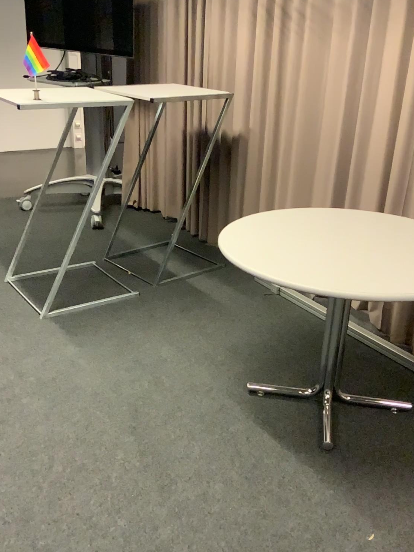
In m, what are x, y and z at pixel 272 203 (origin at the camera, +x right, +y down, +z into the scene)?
(0.40, -0.45, 3.69)

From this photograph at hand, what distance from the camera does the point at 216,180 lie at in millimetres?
4190

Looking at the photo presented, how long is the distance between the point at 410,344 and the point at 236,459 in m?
1.22

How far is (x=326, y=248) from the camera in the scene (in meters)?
2.22

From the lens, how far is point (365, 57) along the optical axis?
2.90 m

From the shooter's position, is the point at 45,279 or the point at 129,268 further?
the point at 129,268

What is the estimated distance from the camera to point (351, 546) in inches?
71.5

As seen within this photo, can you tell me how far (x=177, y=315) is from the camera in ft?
10.8

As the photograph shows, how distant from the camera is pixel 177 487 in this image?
2.04 m

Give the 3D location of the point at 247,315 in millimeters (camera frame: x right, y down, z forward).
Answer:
(225, 223, 3318)

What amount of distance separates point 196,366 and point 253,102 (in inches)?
69.3

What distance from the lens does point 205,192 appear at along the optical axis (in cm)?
432

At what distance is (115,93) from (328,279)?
194 centimetres

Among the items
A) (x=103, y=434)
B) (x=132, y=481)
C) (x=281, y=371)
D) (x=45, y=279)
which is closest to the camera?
(x=132, y=481)

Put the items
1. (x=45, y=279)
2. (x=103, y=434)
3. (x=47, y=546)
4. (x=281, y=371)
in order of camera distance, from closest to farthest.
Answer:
(x=47, y=546) → (x=103, y=434) → (x=281, y=371) → (x=45, y=279)

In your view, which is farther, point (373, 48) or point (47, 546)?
point (373, 48)

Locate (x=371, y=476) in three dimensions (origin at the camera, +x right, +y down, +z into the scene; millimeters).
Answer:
(590, 719, 2118)

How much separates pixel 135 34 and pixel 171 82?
1.36 ft

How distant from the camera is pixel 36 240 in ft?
14.1

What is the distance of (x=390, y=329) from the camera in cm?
307

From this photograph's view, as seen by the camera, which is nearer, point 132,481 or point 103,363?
point 132,481

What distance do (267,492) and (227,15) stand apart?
9.60 feet

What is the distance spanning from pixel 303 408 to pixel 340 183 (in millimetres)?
1311
